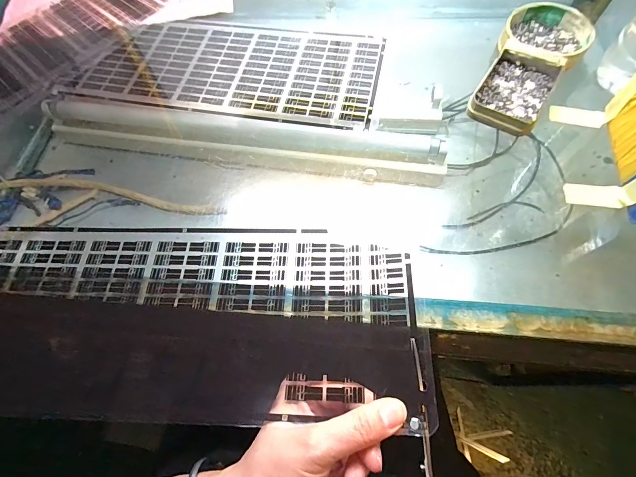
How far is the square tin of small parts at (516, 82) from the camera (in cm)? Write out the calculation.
Endpoints: (543, 51), (502, 131)
True size ≈ 8.6 cm
Apparent size = √((543 - 502)² + (131 - 51)²) = 90 px
Focal length ≈ 330 px
Depth = focal length · true size / apparent size = 330 · 8.6 / 90 = 31.5 cm
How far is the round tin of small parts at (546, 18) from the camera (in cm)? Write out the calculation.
Endpoints: (506, 20), (591, 44)
True size ≈ 9.2 cm
Apparent size = √((591 - 506)² + (44 - 20)²) = 88 px
Depth = focal length · true size / apparent size = 330 · 9.2 / 88 = 34.5 cm
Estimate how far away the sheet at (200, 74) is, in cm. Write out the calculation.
Endpoints: (55, 86), (368, 120)
True size ≈ 35.5 cm
Apparent size = √((368 - 55)² + (120 - 86)²) = 315 px
Depth = focal length · true size / apparent size = 330 · 35.5 / 315 = 37.2 cm
